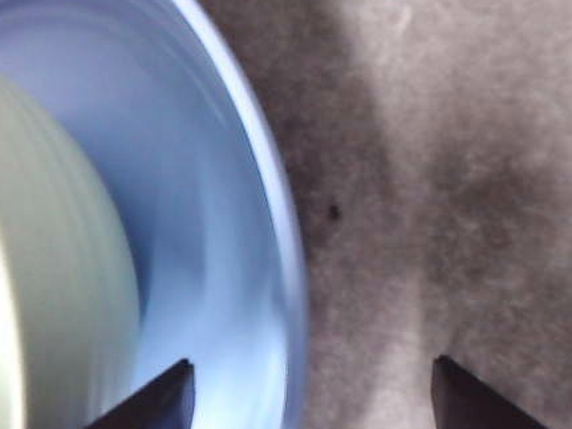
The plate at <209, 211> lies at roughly 15.7 cm from the camera.
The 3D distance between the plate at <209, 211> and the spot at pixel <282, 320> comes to 3.5 cm.
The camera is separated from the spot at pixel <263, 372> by 14.9 cm.
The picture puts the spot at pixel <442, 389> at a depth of 11.0 cm.
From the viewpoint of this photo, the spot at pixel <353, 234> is 13.9 cm away.
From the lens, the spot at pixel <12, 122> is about 12.1 cm away.
